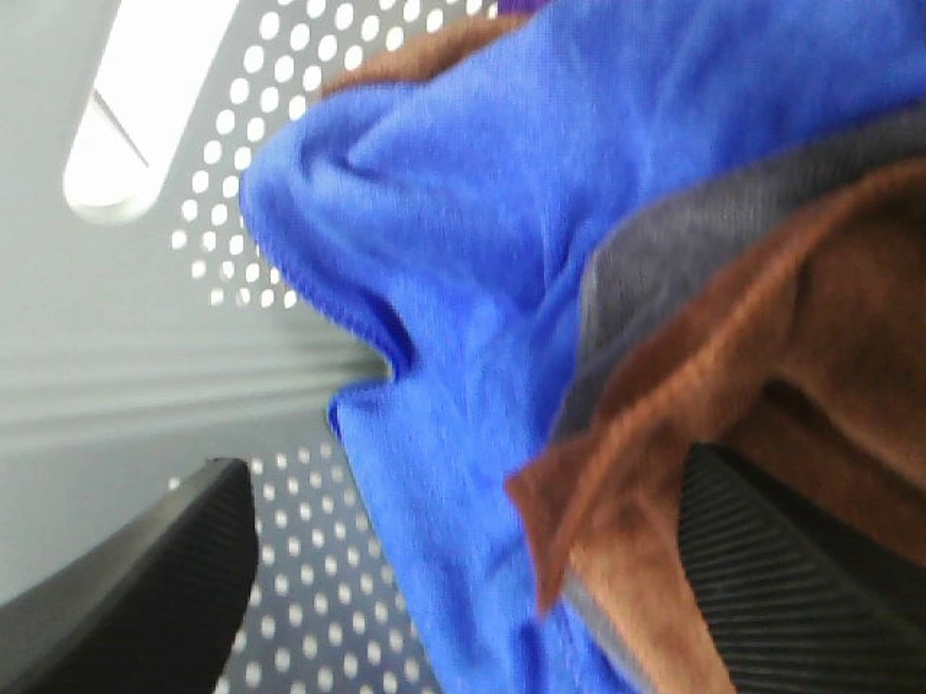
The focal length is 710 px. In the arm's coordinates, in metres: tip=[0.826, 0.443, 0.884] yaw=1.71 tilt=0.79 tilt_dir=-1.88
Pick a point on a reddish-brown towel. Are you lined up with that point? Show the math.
Reddish-brown towel: pixel (753, 333)
Going straight down, the gripper lands at: (567, 466)
Offset right in the picture ≈ 0.033 m
Offset up in the picture ≈ 0.029 m
Picture right, in the arm's axes = (cos(yaw), sin(yaw)) = (cos(1.71), sin(1.71)) = (-0.139, 0.990)
Picture up, in the arm's axes = (-sin(yaw), cos(yaw)) = (-0.990, -0.139)
Move = offset right × picture right + offset up × picture up = 0.033 × (-0.139, 0.990) + 0.029 × (-0.990, -0.139) = (-0.033, 0.029) m
Goal = tip + move = (0.826, 0.443) + (-0.033, 0.029) = (0.793, 0.472) m
Length of the move = √((-0.033)² + 0.029²) = 0.044 m
Lined up (within 0.02 m)? 0.044 ≥ 0.02, so no
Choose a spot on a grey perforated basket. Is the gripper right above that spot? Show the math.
Grey perforated basket: pixel (217, 362)
Going straight down, the gripper lands at: (567, 466)
Offset right in the picture ≈ -0.158 m
Offset up in the picture ≈ 0.007 m
Picture right, in the arm's axes = (cos(yaw), sin(yaw)) = (cos(1.71), sin(1.71)) = (-0.139, 0.990)
Picture up, in the arm's axes = (-sin(yaw), cos(yaw)) = (-0.990, -0.139)
Move = offset right × picture right + offset up × picture up = -0.158 × (-0.139, 0.990) + 0.007 × (-0.990, -0.139) = (0.015, -0.157) m
Goal = tip + move = (0.826, 0.443) + (0.015, -0.157) = (0.841, 0.286) m
Length of the move = √(0.015² + (-0.157)²) = 0.158 m
Lined up (within 0.02 m)? 0.158 ≥ 0.02, so no
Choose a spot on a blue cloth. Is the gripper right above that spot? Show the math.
Blue cloth: pixel (478, 217)
Going straight down, the gripper lands at: (567, 466)
Offset right in the picture ≈ -0.064 m
Offset up in the picture ≈ 0.056 m
Picture right, in the arm's axes = (cos(yaw), sin(yaw)) = (cos(1.71), sin(1.71)) = (-0.139, 0.990)
Picture up, in the arm's axes = (-sin(yaw), cos(yaw)) = (-0.990, -0.139)
Move = offset right × picture right + offset up × picture up = -0.064 × (-0.139, 0.990) + 0.056 × (-0.990, -0.139) = (-0.047, -0.071) m
Goal = tip + move = (0.826, 0.443) + (-0.047, -0.071) = (0.779, 0.372) m
Length of the move = √((-0.047)² + (-0.071)²) = 0.085 m
Lined up (within 0.02 m)? 0.085 ≥ 0.02, so no
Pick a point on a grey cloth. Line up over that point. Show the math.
Grey cloth: pixel (680, 232)
Going straight down, the gripper lands at: (567, 466)
Offset right in the picture ≈ 0.004 m
Offset up in the picture ≈ 0.050 m
Picture right, in the arm's axes = (cos(yaw), sin(yaw)) = (cos(1.71), sin(1.71)) = (-0.139, 0.990)
Picture up, in the arm's axes = (-sin(yaw), cos(yaw)) = (-0.990, -0.139)
Move = offset right × picture right + offset up × picture up = 0.004 × (-0.139, 0.990) + 0.050 × (-0.990, -0.139) = (-0.050, -0.003) m
Goal = tip + move = (0.826, 0.443) + (-0.050, -0.003) = (0.776, 0.440) m
Length of the move = √((-0.050)² + (-0.003)²) = 0.050 m
Lined up before the move (within 0.02 m)? 0.050 ≥ 0.02, so no
